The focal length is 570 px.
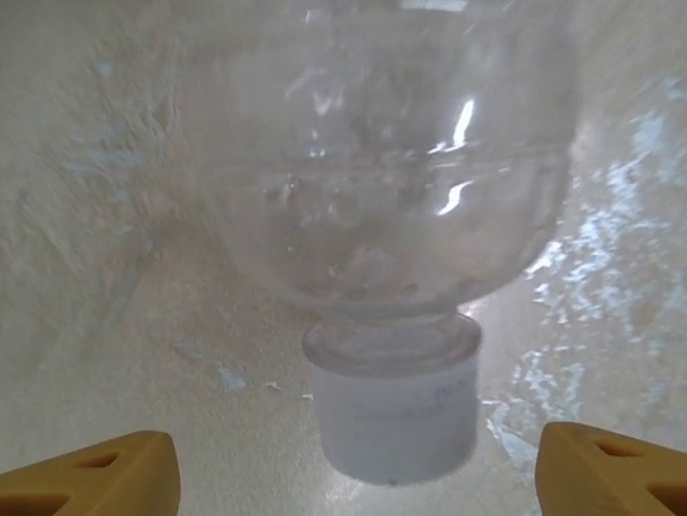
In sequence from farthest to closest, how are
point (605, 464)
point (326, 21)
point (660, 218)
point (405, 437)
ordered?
point (660, 218)
point (326, 21)
point (405, 437)
point (605, 464)

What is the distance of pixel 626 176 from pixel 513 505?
0.09 metres

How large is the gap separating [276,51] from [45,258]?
68mm

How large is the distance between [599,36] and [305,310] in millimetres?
93

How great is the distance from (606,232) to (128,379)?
12.1 cm

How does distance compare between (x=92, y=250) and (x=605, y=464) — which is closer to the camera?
(x=605, y=464)

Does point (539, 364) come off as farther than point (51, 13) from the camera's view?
Yes

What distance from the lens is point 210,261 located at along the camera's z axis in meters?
0.13

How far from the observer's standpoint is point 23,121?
0.386 feet

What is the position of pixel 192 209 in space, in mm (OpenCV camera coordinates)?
(-34, -11, 126)

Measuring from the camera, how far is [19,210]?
0.12m

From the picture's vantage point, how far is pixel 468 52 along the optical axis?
12.2 cm

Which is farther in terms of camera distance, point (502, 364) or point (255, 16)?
point (502, 364)

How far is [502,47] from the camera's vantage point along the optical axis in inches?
4.92

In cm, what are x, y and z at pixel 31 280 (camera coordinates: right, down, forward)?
(-6.9, 0.5, 12.5)

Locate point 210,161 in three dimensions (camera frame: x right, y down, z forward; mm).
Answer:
(-29, -21, 124)

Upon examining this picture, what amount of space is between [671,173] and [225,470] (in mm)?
133

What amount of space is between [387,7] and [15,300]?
10.4 cm

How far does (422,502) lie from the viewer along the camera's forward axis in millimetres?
149

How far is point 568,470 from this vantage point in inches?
3.19

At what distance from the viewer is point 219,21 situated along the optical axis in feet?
0.39

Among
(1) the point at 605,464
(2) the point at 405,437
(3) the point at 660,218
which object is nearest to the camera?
(1) the point at 605,464

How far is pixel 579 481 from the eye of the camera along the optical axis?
0.08 metres
